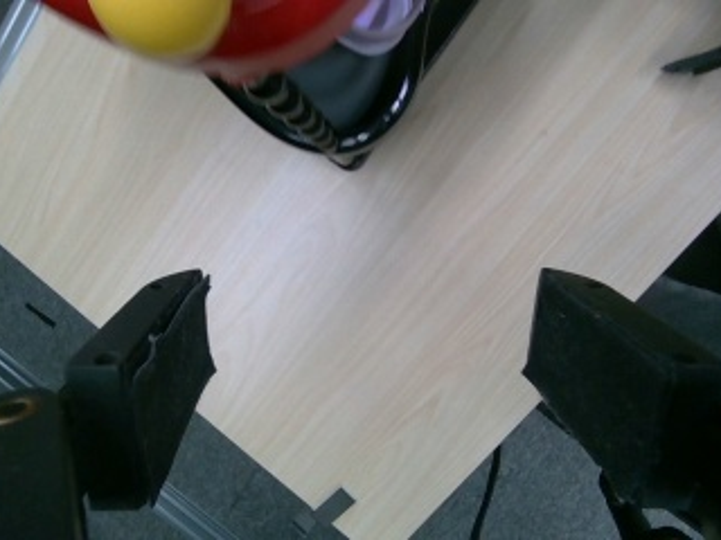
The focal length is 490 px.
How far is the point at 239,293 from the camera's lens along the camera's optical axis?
0.467m

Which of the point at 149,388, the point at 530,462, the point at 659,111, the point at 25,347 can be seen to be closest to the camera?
the point at 149,388

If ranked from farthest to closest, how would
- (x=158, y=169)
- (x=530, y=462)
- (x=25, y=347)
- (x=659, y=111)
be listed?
(x=25, y=347) → (x=530, y=462) → (x=158, y=169) → (x=659, y=111)

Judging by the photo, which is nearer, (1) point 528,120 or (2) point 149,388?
(2) point 149,388

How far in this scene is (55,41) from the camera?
0.451 m

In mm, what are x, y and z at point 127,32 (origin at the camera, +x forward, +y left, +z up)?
(97, 48, 49)

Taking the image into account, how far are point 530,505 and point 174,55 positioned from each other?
127.5cm

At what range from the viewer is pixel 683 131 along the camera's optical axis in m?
0.415

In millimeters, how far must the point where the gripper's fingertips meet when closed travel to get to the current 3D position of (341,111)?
250

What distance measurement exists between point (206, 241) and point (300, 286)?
0.335 feet

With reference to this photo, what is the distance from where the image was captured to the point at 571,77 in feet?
1.365

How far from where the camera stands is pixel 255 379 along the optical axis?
1.566 feet

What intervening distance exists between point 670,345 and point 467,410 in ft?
1.351

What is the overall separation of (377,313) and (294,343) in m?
0.086

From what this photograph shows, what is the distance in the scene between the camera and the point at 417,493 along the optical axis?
47.8 centimetres

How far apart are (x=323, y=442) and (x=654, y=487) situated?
43.7 cm

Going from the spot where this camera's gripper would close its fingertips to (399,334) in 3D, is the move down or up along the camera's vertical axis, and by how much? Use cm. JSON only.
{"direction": "down", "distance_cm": 5.2}

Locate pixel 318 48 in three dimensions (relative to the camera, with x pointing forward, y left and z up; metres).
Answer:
(0.138, 0.012, 0.063)

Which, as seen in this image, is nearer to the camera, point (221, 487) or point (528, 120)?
point (528, 120)

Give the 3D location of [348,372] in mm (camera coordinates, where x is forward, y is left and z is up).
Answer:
(468, 13, -98)

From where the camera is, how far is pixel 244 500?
3.943ft

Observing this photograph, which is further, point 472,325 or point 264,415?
point 264,415

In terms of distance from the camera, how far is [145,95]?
1.474 feet

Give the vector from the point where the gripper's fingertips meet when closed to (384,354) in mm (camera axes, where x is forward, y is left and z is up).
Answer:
(349, -21, -72)

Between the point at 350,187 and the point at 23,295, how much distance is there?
1.176 m

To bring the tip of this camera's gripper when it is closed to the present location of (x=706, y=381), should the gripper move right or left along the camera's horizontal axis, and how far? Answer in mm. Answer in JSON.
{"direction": "right", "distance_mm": 45}

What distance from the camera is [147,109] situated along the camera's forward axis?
0.451m
